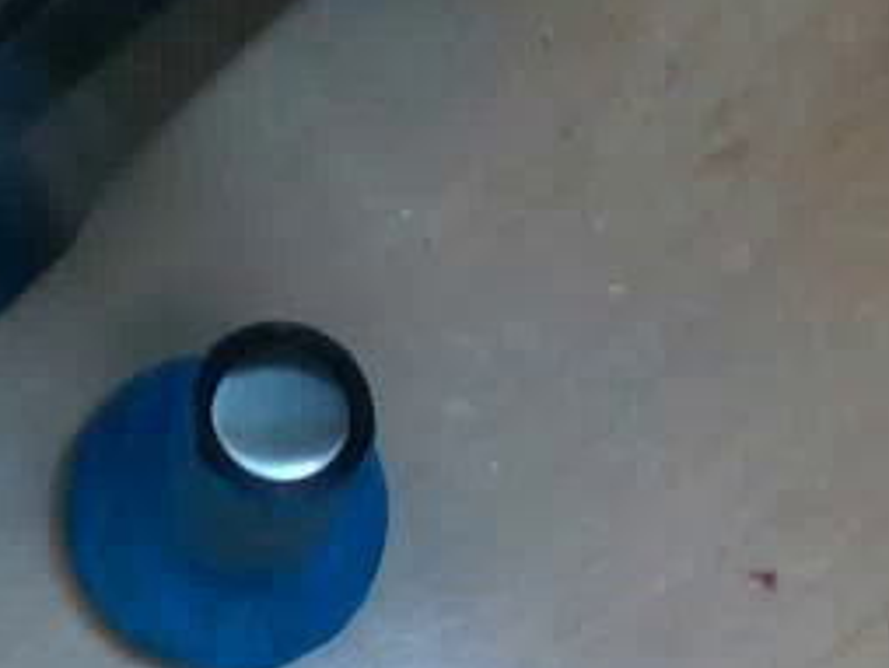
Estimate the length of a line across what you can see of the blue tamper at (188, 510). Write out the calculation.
Actual size: about 5.0 cm
Opposite edges: (61, 532), (382, 478)
Apparent size = sqrt((382 - 61)^2 + (532 - 478)^2) = 326 px
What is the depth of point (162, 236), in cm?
34.9
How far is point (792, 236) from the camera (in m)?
0.356
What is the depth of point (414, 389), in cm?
34.6
